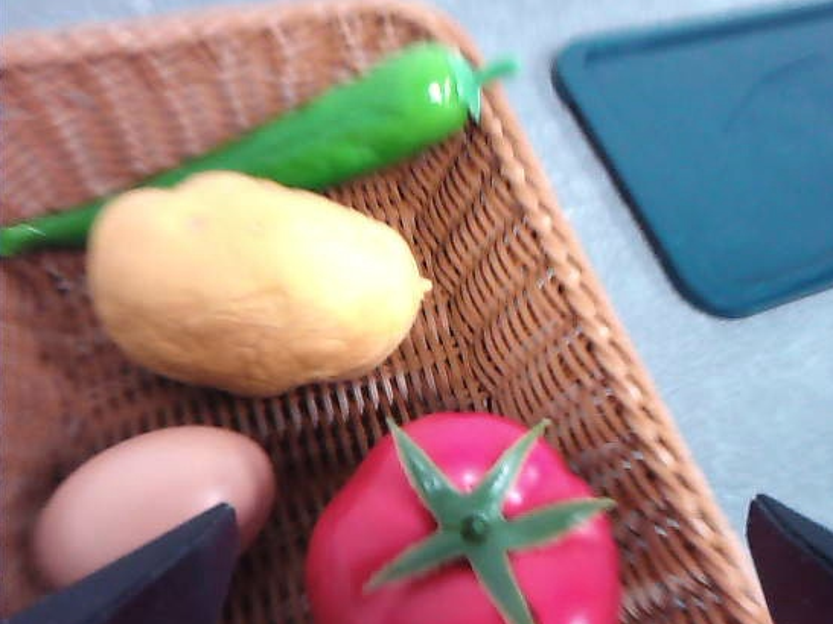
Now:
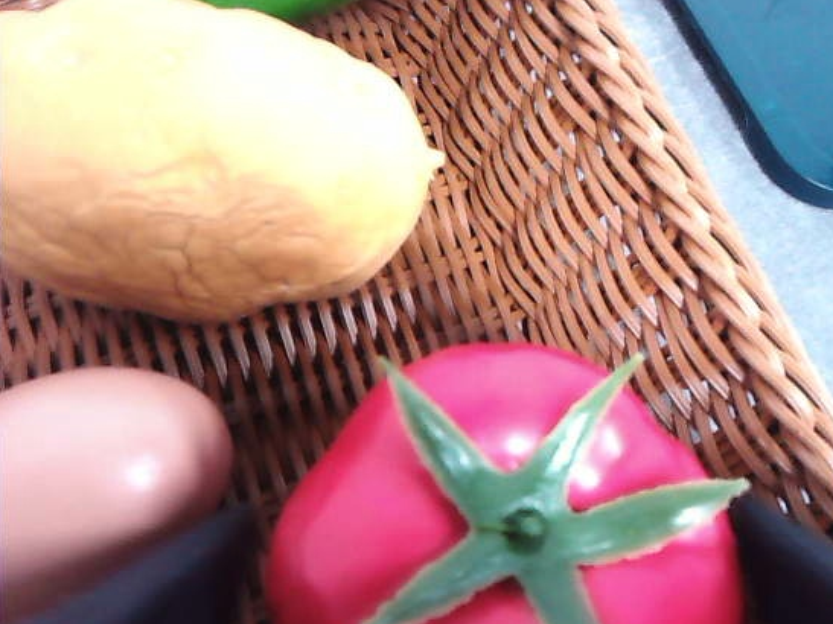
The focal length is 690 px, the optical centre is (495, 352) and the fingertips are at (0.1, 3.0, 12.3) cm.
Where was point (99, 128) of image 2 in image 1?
[210, 270]
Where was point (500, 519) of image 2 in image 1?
[458, 522]
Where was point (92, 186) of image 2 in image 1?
[203, 306]
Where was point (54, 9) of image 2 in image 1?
[182, 192]
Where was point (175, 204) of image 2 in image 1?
[255, 319]
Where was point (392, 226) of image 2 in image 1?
[393, 331]
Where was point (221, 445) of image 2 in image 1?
[270, 481]
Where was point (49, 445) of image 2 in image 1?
[159, 477]
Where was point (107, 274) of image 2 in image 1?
[199, 362]
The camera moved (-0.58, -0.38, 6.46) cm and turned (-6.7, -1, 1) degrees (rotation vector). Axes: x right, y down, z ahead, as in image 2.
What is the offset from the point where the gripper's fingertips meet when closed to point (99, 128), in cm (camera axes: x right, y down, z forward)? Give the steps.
In image 1: (210, 270)
Lens distortion: small
Without the rotation = (210, 270) rotated by (6.7, 1, -1) degrees = (216, 193)
Parallax in x = 216 - 99 = 117 px
Pixels from centre = 216 - 495 = -279 px
Depth = (focal length * move right - pixels from centre * move ahead) / parallax = (690 * (-0.58) - (-279) * 6.46) / 117 = (-400.2 - (-1802.34)) / 117 = 1402.14 / 117 = 12.0 cm
Right of the camera = (x - centre x) * depth / focal length = (99 - 495) * 12.0 / 690 = -6.9 cm
Down from the camera = (y - centre y) * depth / focal length = (128 - 352) * 12.0 / 690 = -3.9 cm
Offset = (right, down, depth) - fingertips = (-6.9, -3.9, 12.0) - (0.1, 3.0, 12.3) = (-7.0, -6.9, -0.3) cm
Between the fingers? no
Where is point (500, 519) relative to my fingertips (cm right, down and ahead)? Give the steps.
In image 1: (458, 522)
Lens distortion: small
Without the rotation = (458, 522) rotated by (6.7, 1, -1) degrees = (473, 439)
Parallax in y = 439 - 519 = -80 px
Pixels from centre = 439 - 352 = 87 px
Depth = (focal length * move down - pixels from centre * move ahead) / parallax = (690 * (-0.38) - 87 * 6.46) / (-80) = (-262.2 - 562.02) / (-80) = -824.22 / (-80) = 10.3 cm
Right of the camera = (x - centre x) * depth / focal length = (500 - 495) * 10.3 / 690 = 0.1 cm
Down from the camera = (y - centre y) * depth / focal length = (519 - 352) * 10.3 / 690 = 2.5 cm
Offset = (right, down, depth) - fingertips = (0.1, 2.5, 10.3) - (0.1, 3.0, 12.3) = (0.0, -0.5, -2.0) cm
Between the fingers? maybe
